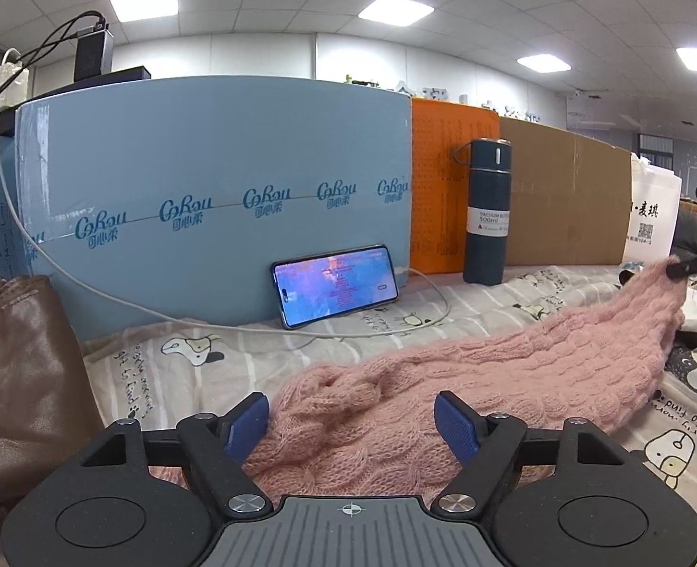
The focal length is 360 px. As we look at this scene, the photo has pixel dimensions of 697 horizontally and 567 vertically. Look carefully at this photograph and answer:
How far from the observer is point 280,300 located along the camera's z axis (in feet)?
1.245

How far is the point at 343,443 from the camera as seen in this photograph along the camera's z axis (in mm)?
161

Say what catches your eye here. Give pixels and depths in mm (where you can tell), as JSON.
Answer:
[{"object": "pink knit sweater", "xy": [472, 389]}, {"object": "printed sheet", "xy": [169, 364], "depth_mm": 258}]

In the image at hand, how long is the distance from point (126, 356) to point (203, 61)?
4.086 meters

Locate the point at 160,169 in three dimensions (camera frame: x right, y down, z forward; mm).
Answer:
(-178, -111, 294)

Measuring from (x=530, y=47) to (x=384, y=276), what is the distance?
4635 mm

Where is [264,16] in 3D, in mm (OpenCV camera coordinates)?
(-873, -2802, 2885)

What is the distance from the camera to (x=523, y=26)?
273.5 centimetres

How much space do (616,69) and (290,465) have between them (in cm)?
539.4

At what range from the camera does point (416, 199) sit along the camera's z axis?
1.775ft

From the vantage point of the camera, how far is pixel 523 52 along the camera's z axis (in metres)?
3.488

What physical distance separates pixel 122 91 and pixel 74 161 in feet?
0.259

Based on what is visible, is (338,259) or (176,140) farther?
(338,259)

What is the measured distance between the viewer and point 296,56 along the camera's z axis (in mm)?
3528

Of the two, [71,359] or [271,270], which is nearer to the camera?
[71,359]

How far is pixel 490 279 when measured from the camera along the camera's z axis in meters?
0.518

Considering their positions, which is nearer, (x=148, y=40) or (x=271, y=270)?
(x=271, y=270)

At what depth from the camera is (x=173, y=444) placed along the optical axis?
0.083m
